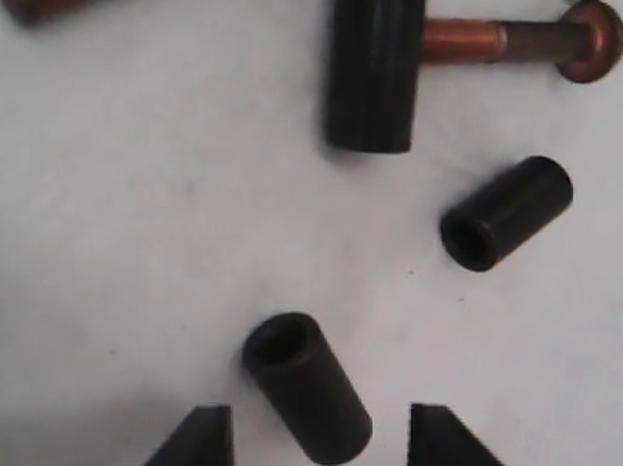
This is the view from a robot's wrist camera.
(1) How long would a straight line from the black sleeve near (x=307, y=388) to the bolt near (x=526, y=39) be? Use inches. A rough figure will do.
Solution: 4 in.
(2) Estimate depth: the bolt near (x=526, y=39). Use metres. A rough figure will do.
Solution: 0.17 m.
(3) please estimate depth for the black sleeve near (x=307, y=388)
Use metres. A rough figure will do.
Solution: 0.15 m.
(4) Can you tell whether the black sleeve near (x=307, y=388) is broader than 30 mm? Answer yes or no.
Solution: No.
